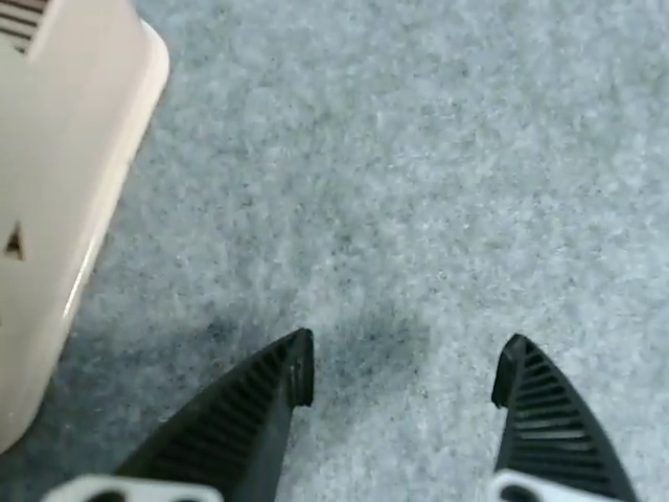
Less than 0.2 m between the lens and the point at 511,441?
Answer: yes
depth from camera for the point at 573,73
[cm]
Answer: 16.7 cm
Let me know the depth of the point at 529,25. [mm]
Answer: 169 mm
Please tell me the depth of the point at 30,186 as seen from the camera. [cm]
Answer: 11.3 cm
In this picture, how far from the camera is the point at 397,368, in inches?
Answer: 5.6 in
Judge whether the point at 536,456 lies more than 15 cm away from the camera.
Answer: no
